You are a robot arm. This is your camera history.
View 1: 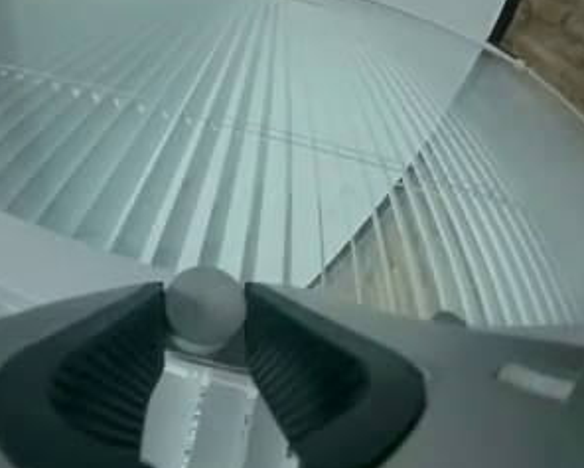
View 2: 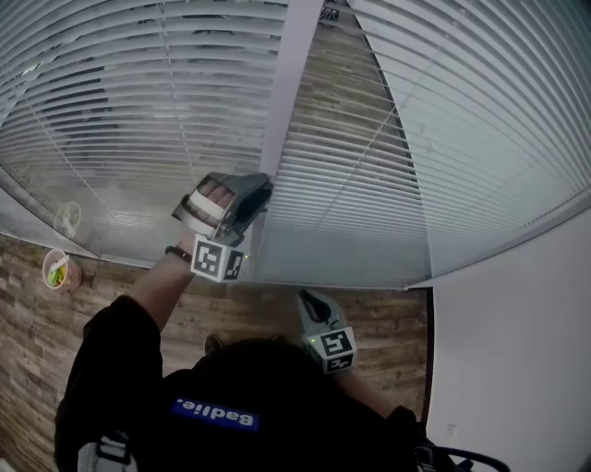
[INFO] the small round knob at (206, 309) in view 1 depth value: 114 millimeters.
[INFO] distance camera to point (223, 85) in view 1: 253 millimeters.
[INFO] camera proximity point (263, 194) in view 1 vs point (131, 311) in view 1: Point (131, 311) in view 1.
